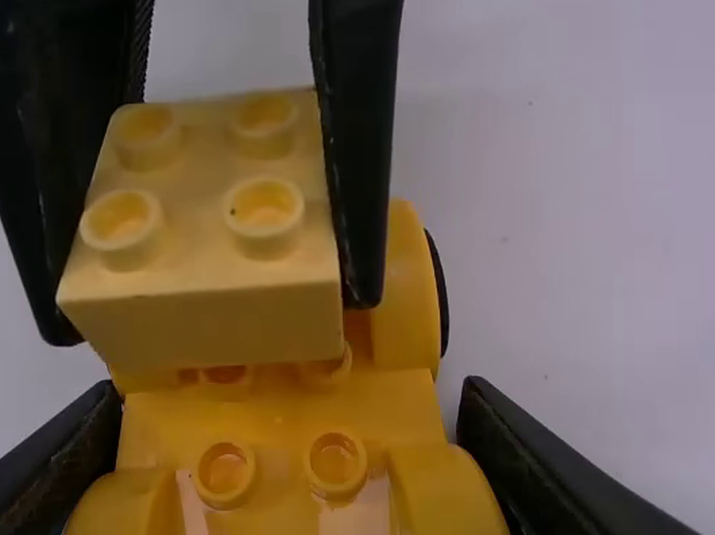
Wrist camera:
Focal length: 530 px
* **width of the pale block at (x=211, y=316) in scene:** 3 centimeters.
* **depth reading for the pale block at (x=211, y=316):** 6 centimeters.
